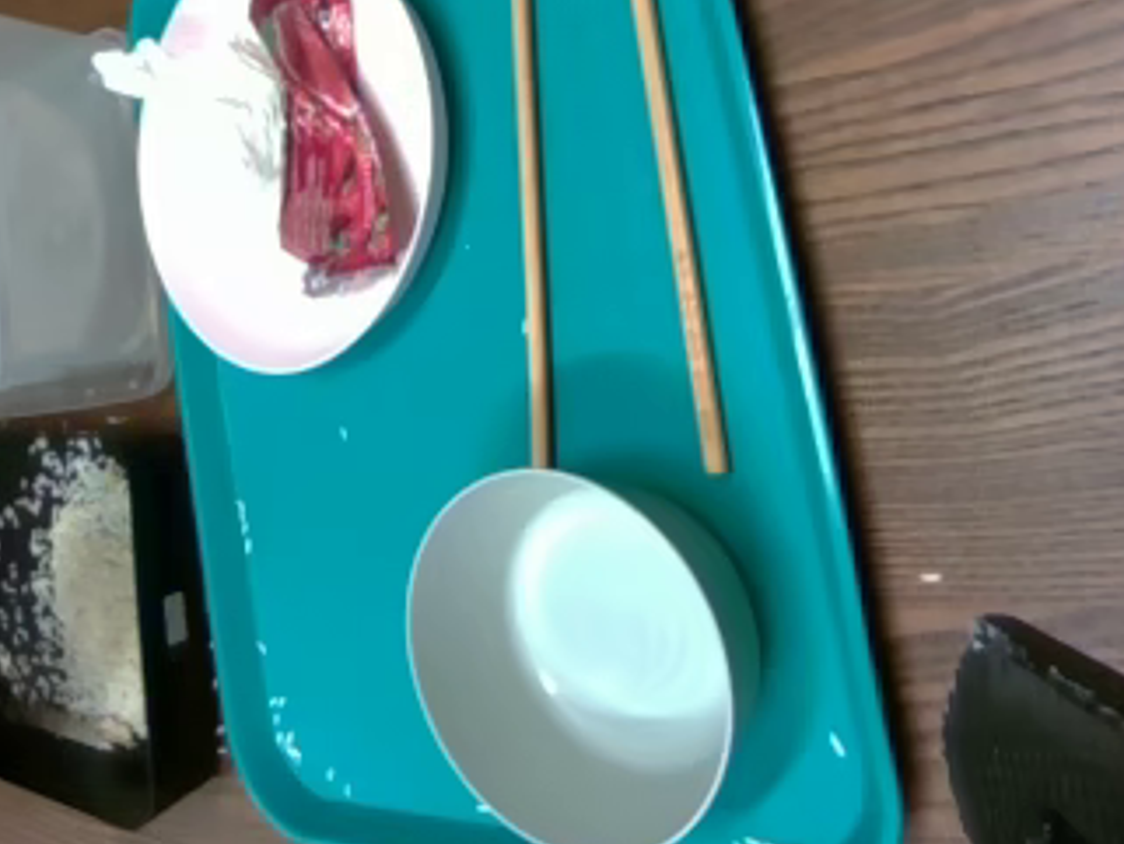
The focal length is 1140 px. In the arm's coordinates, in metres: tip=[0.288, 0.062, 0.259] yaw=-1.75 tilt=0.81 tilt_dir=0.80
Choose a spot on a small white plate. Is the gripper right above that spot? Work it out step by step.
Small white plate: pixel (278, 330)
Where the gripper would land: (1074, 383)
Error right in the picture ≈ -0.299 m
Error up in the picture ≈ -0.003 m
Picture right, in the arm's axes = (cos(yaw), sin(yaw)) = (cos(-1.75), sin(-1.75)) = (-0.178, -0.984)
Picture up, in the arm's axes = (-sin(yaw), cos(yaw)) = (0.984, -0.178)
Move = error right × picture right + error up × picture up = -0.299 × (-0.178, -0.984) + (-0.003) × (0.984, -0.178) = (0.050, 0.295) m
New position = tip + move = (0.288, 0.062) + (0.050, 0.295) = (0.338, 0.357) m
Length of the move = √(0.050² + 0.295²) = 0.299 m
Lined up (within 0.02 m)? 0.299 ≥ 0.02, so no
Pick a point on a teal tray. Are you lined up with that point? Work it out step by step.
Teal tray: pixel (337, 450)
Where the gripper would land: (1074, 383)
Error right in the picture ≈ -0.272 m
Error up in the picture ≈ -0.052 m
Picture right, in the arm's axes = (cos(yaw), sin(yaw)) = (cos(-1.75), sin(-1.75)) = (-0.178, -0.984)
Picture up, in the arm's axes = (-sin(yaw), cos(yaw)) = (0.984, -0.178)
Move = error right × picture right + error up × picture up = -0.272 × (-0.178, -0.984) + (-0.052) × (0.984, -0.178) = (-0.003, 0.277) m
New position = tip + move = (0.288, 0.062) + (-0.003, 0.277) = (0.285, 0.339) m
Length of the move = √((-0.003)² + 0.277²) = 0.277 m
Lined up (within 0.02 m)? 0.277 ≥ 0.02, so no
